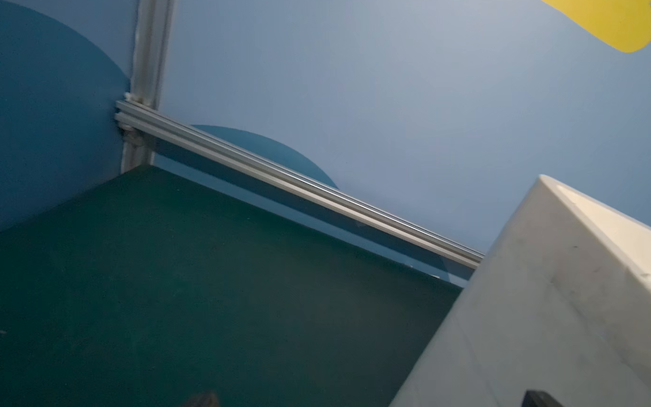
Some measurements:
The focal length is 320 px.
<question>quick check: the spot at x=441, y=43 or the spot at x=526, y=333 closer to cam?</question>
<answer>spot at x=526, y=333</answer>
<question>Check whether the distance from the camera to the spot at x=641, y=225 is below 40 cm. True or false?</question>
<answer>true</answer>
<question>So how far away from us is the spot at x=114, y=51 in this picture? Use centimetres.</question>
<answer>50.4</answer>
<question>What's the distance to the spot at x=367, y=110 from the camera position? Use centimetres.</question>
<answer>56.7</answer>
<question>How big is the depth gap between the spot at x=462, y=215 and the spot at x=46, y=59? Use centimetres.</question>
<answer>19.9</answer>
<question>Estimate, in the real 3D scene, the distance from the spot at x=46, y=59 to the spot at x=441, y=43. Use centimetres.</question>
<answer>51.7</answer>
